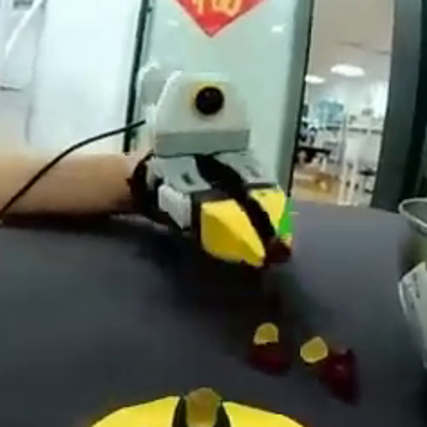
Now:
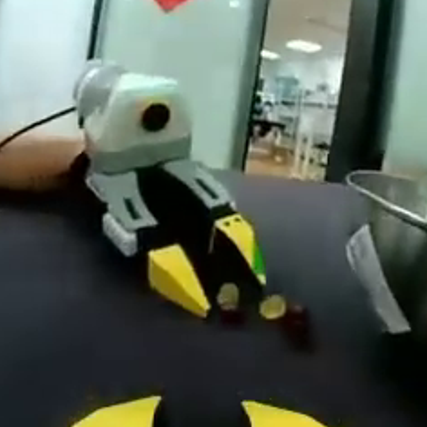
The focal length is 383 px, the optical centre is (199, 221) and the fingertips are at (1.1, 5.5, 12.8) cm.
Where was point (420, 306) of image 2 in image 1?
out of view
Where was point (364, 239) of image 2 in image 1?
[420, 278]
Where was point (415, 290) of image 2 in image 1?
out of view
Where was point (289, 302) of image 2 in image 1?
[332, 345]
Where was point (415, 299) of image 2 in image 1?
out of view
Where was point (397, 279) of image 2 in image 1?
out of view
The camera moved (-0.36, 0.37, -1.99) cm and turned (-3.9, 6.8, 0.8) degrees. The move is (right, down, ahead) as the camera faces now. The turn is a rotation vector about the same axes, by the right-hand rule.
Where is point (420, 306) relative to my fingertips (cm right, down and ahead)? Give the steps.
Same point in image 1: out of view, so can't triangulate
Depth by eye ≈ 13.4 cm
Right of the camera ≈ 8.9 cm
Down from the camera ≈ 3.4 cm
Offset = (right, down, depth) - fingertips = (8.9, 3.4, 13.4) - (1.1, 5.5, 12.8) = (7.8, -2.1, 0.6) cm
Is that point where the fingertips would close? no
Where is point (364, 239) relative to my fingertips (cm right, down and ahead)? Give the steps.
Same point in image 1: (420, 278)
Lens distortion: too large to triangulate
Depth by eye ≈ 16.3 cm
Right of the camera ≈ 7.5 cm
Down from the camera ≈ 0.8 cm
Offset = (right, down, depth) - fingertips = (7.5, 0.8, 16.3) - (1.1, 5.5, 12.8) = (6.4, -4.7, 3.5) cm
Is that point where the fingertips would close? no
